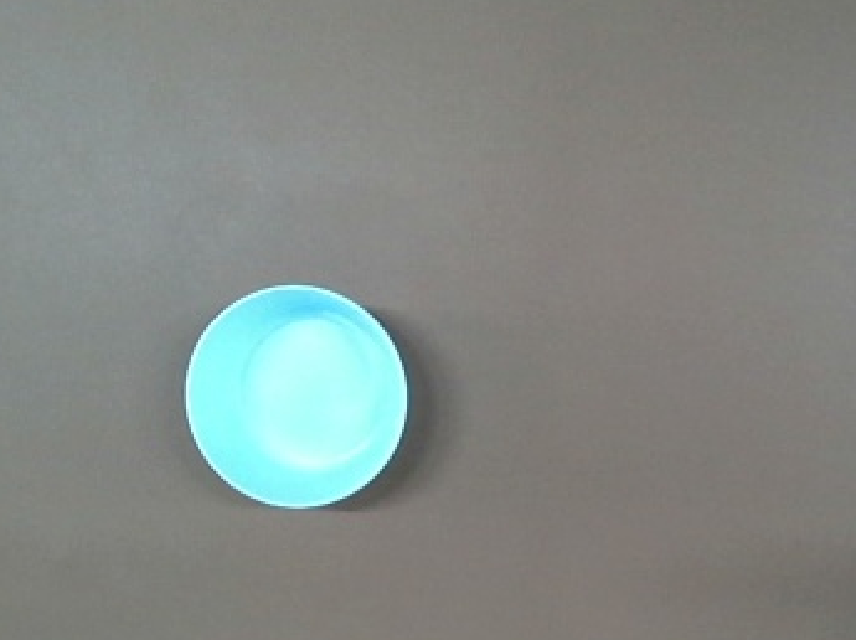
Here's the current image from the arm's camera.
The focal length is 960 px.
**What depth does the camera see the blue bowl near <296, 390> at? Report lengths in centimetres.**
I'd estimate 55.6 cm.

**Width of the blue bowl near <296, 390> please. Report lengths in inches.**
Something like 4.7 in.

